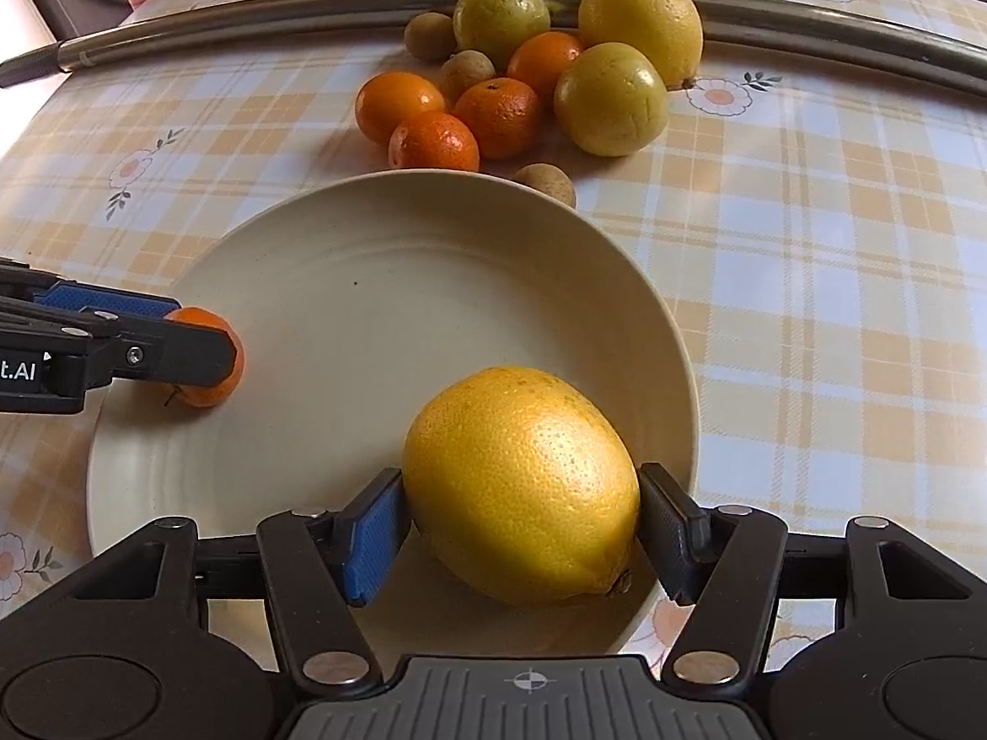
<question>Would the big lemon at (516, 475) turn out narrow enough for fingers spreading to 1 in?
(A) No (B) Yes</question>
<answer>(A)</answer>
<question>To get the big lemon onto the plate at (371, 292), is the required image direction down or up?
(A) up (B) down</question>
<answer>(A)</answer>
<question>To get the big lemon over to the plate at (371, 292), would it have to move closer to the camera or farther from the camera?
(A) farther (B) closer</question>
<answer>(A)</answer>
